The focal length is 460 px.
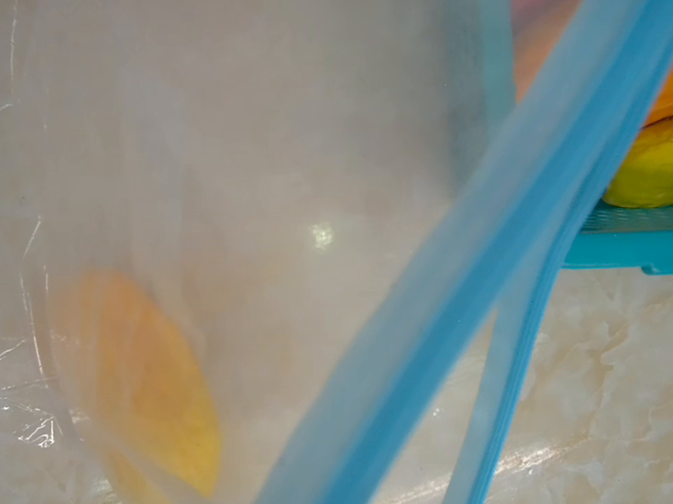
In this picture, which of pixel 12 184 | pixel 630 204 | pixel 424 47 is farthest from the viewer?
pixel 424 47

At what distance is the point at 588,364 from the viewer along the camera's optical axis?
31.0 cm

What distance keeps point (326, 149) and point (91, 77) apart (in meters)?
0.14

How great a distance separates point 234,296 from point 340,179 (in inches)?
3.53

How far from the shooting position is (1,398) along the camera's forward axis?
23.2cm

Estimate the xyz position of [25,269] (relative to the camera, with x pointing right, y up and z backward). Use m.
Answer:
(-0.176, -0.009, -0.240)

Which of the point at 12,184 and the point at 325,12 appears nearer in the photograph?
the point at 12,184

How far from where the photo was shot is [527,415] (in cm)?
29.9

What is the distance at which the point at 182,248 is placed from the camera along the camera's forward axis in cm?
26.0

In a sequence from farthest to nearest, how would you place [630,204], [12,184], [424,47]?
[424,47], [630,204], [12,184]

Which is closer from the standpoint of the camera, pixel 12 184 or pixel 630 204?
pixel 12 184

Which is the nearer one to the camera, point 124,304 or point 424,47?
point 124,304

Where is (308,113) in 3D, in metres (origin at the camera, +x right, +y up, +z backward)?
(-0.019, 0.075, -0.281)

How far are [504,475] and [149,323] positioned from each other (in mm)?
229

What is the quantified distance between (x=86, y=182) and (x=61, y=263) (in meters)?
0.04

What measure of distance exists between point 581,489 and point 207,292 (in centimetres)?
25.4

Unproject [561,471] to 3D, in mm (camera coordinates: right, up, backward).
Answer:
(134, -127, -301)

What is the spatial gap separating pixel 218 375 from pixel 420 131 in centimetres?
18.1

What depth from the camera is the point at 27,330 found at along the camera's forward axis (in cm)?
23.8

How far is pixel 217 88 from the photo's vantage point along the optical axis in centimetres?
27.0

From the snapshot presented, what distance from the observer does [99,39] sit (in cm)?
25.8

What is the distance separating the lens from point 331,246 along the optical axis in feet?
0.91

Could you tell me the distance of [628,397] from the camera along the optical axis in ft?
1.03
